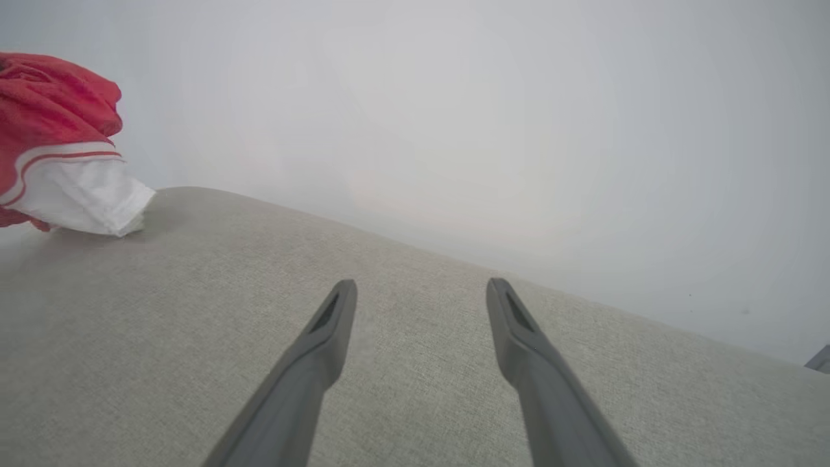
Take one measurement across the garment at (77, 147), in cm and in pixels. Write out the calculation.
True size ≈ 17.9 cm
Opposite edges: (77, 65), (77, 230)
Size in the image = 230 - 65 = 165 px
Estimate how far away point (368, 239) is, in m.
0.399
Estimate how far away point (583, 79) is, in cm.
35.2
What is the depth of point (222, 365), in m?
0.231
